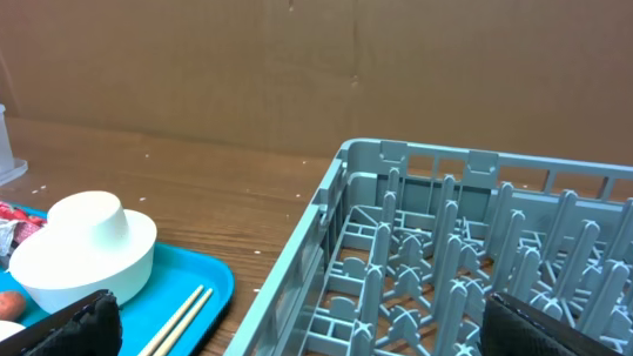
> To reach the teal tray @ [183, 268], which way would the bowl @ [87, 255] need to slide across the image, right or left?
right
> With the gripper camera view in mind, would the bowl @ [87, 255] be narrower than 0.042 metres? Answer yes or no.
No.
